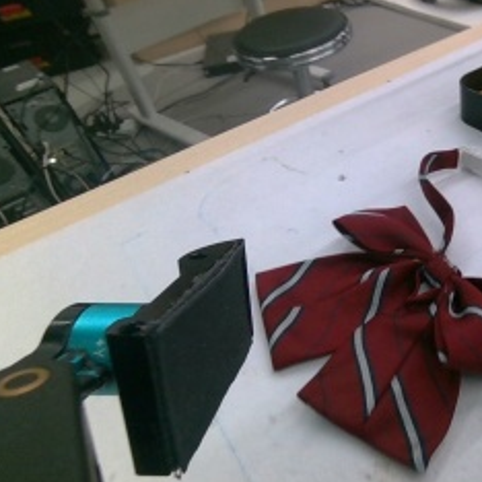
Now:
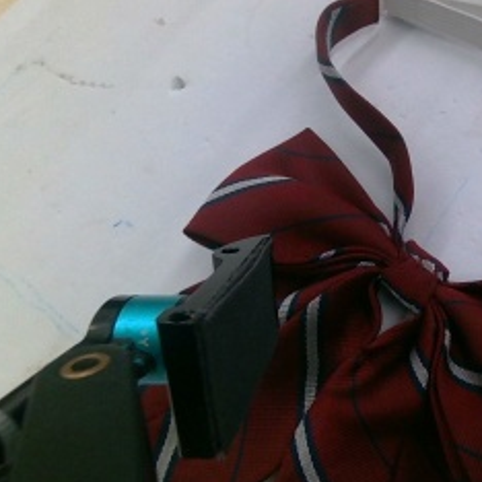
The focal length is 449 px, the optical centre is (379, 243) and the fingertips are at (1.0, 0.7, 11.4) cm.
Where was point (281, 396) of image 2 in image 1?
[353, 314]
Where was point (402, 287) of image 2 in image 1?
[433, 272]
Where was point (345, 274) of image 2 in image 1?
[404, 261]
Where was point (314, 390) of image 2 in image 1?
[373, 314]
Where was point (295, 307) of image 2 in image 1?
[374, 273]
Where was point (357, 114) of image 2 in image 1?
[431, 199]
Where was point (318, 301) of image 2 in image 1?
[387, 272]
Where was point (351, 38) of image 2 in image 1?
[439, 172]
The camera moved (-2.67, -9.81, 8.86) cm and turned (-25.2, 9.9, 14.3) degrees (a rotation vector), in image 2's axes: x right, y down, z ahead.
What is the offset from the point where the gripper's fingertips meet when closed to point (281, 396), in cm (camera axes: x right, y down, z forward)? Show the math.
Match in image 1: (353, 314)
Lens distortion: small
Corrected for the turn = (353, 314) rotated by (25.2, -9.9, -14.3) degrees = (265, 128)
Disparity in y = 128 - 396 = -268 px
Pixels from centre = 128 - 243 = -115 px
Depth = (focal length * move down - pixels from centre * move ahead) / disparity = (449 * (-9.81) - (-115) * 8.86) / (-268) = (-4404.69 - (-1018.9)) / (-268) = -3385.79 / (-268) = 12.6 cm
Right of the camera = (x - centre x) * depth / focal length = (281 - 379) * 12.6 / 449 = -2.8 cm
Down from the camera = (y - centre y) * depth / focal length = (396 - 243) * 12.6 / 449 = 4.3 cm
From the fingertips = (right, down, depth) - fingertips = (-2.8, 4.3, 12.6) - (1.0, 0.7, 11.4) = (-3.8, 3.6, 1.2) cm
Between the fingers? no
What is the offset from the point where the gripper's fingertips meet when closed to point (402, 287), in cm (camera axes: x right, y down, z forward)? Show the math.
Match in image 1: (433, 272)
Lens distortion: small
Corrected for the turn = (433, 272) rotated by (25.2, -9.9, -14.3) degrees = (335, 63)
Disparity in y = 63 - 287 = -224 px
Pixels from centre = 63 - 243 = -180 px
Depth = (focal length * move down - pixels from centre * move ahead) / disparity = (449 * (-9.81) - (-180) * 8.86) / (-224) = (-4404.69 - (-1594.8)) / (-224) = -2809.89 / (-224) = 12.5 cm
Right of the camera = (x - centre x) * depth / focal length = (402 - 379) * 12.5 / 449 = 0.6 cm
Down from the camera = (y - centre y) * depth / focal length = (287 - 243) * 12.5 / 449 = 1.2 cm
From the fingertips = (right, down, depth) - fingertips = (0.6, 1.2, 12.5) - (1.0, 0.7, 11.4) = (-0.4, 0.5, 1.1) cm
Between the fingers? maybe
